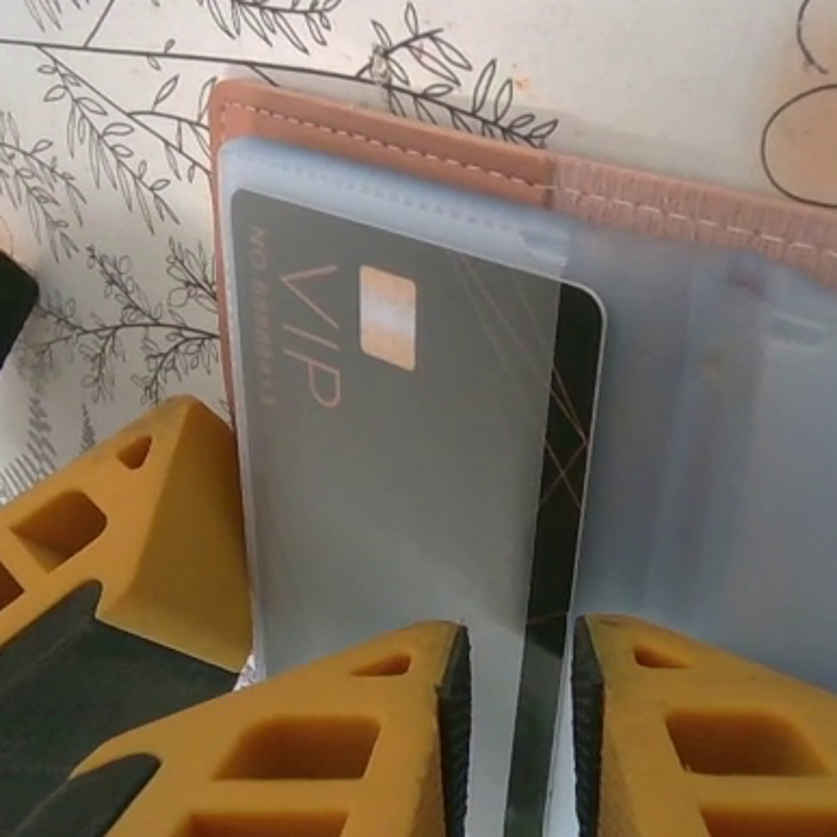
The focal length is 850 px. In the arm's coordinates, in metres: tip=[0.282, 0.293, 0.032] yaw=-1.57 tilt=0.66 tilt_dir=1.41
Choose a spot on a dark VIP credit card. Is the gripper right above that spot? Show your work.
Dark VIP credit card: at (407, 418)
Going straight down, the gripper lands at: (566, 621)
Offset right in the picture ≈ -0.023 m
Offset up in the picture ≈ 0.020 m
Picture right, in the arm's axes = (cos(yaw), sin(yaw)) = (cos(-1.57), sin(-1.57)) = (0.001, -1.000)
Picture up, in the arm's axes = (-sin(yaw), cos(yaw)) = (1.000, 0.001)
Move = offset right × picture right + offset up × picture up = -0.023 × (0.001, -1.000) + 0.020 × (1.000, 0.001) = (0.020, 0.023) m
Target = tip + move = (0.282, 0.293) + (0.020, 0.023) = (0.302, 0.316) m
Distance to move = √(0.020² + 0.023²) = 0.030 m
Lined up (within 0.02 m)? 0.030 ≥ 0.02, so no
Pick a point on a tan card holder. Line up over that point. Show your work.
Tan card holder: at (732, 223)
Going straight down, the gripper lands at: (566, 621)
Offset right in the picture ≈ 0.013 m
Offset up in the picture ≈ 0.047 m
Picture right, in the arm's axes = (cos(yaw), sin(yaw)) = (cos(-1.57), sin(-1.57)) = (0.001, -1.000)
Picture up, in the arm's axes = (-sin(yaw), cos(yaw)) = (1.000, 0.001)
Move = offset right × picture right + offset up × picture up = 0.013 × (0.001, -1.000) + 0.047 × (1.000, 0.001) = (0.047, -0.013) m
Target = tip + move = (0.282, 0.293) + (0.047, -0.013) = (0.329, 0.280) m
Distance to move = √(0.047² + (-0.013)²) = 0.049 m
Lined up already (within 0.02 m)? 0.049 ≥ 0.02, so no
